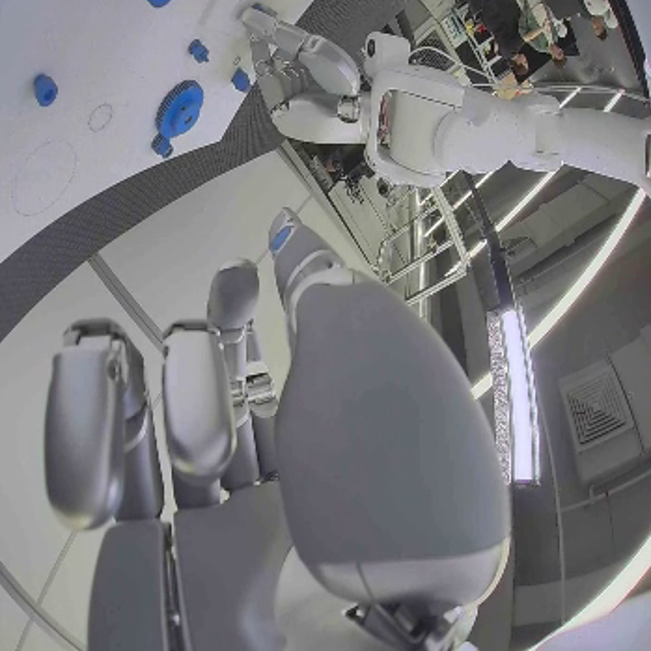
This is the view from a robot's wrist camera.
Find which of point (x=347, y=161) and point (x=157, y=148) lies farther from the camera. point (x=347, y=161)
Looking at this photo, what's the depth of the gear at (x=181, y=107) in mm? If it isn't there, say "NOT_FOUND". 205
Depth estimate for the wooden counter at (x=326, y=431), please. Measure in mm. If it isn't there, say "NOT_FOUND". NOT_FOUND
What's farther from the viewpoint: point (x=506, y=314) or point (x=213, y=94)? point (x=506, y=314)
